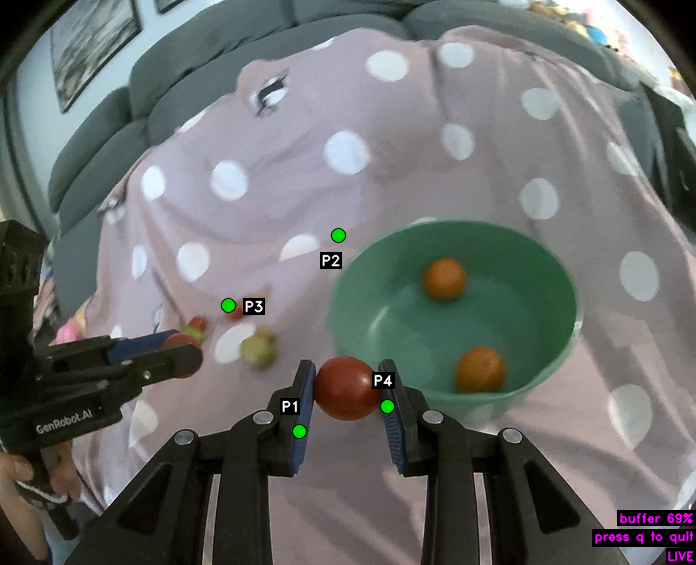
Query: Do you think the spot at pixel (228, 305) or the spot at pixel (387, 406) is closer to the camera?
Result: The spot at pixel (387, 406).
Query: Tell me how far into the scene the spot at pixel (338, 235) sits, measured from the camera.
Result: 434 millimeters.
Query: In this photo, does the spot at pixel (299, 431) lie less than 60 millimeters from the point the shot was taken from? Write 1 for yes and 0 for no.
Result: 0
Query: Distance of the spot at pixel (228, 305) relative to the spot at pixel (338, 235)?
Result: 208 millimeters.
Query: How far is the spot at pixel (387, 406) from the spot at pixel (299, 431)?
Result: 36 millimeters.
